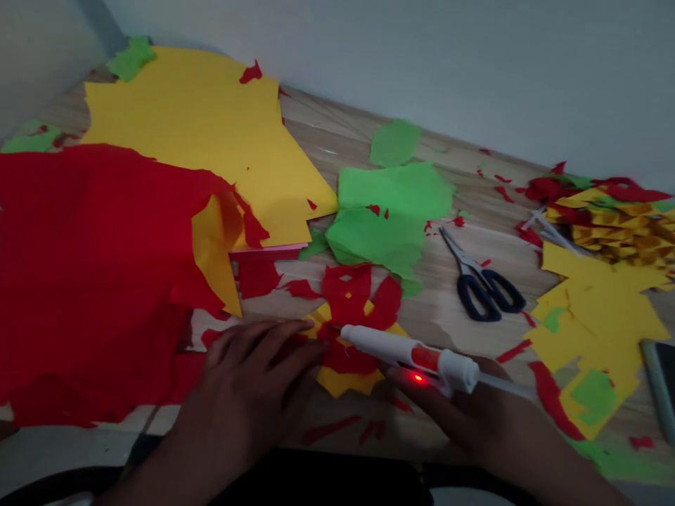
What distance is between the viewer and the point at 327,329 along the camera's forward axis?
23.4 cm

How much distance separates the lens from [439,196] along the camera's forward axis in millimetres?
329

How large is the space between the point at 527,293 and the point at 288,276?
0.334 m

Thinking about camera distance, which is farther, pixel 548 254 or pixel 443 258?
pixel 548 254

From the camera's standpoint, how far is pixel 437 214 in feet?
1.076

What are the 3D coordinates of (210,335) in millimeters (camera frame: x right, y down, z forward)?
(-121, 105, 198)

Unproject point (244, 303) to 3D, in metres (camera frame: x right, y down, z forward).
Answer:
(-0.097, 0.069, 0.221)

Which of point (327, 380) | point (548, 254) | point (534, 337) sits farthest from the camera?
point (548, 254)

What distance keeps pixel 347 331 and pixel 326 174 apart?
0.873 feet

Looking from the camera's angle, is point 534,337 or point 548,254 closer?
point 534,337

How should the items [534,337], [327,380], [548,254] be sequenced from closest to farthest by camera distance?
[327,380] → [534,337] → [548,254]

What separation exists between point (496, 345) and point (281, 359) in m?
0.267

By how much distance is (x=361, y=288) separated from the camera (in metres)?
0.257

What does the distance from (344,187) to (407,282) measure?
17.7 centimetres

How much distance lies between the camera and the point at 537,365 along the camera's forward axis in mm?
301

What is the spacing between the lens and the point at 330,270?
25.0 cm

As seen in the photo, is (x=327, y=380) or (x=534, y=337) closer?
(x=327, y=380)

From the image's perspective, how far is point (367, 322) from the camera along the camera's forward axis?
0.245 metres

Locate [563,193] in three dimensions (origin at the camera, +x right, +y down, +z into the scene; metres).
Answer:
(0.388, -0.138, 0.423)

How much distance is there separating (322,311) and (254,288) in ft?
0.264

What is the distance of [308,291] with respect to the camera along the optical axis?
0.243 m

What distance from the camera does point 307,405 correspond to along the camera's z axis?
0.625ft

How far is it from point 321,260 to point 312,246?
0.026m
